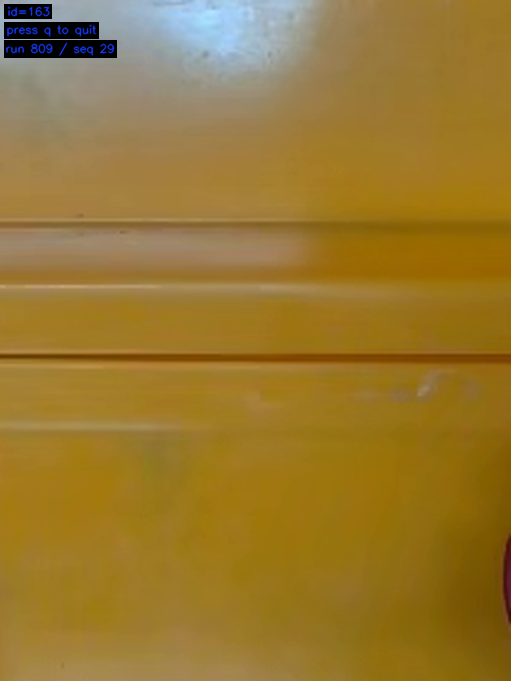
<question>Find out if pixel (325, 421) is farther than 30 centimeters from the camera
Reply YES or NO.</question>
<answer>NO</answer>
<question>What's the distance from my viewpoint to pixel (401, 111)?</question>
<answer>~24.4 centimeters</answer>
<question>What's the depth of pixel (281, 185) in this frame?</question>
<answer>~25.0 centimeters</answer>
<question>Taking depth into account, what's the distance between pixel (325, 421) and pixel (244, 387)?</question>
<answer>~1.8 centimeters</answer>
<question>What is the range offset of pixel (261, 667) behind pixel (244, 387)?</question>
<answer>~8.2 centimeters</answer>
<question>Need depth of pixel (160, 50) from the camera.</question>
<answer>~24.7 centimeters</answer>
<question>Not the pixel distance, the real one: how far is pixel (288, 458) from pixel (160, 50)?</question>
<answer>~10.8 centimeters</answer>
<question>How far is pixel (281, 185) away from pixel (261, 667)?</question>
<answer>~13.8 centimeters</answer>
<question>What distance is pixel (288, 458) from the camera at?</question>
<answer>~26.4 centimeters</answer>
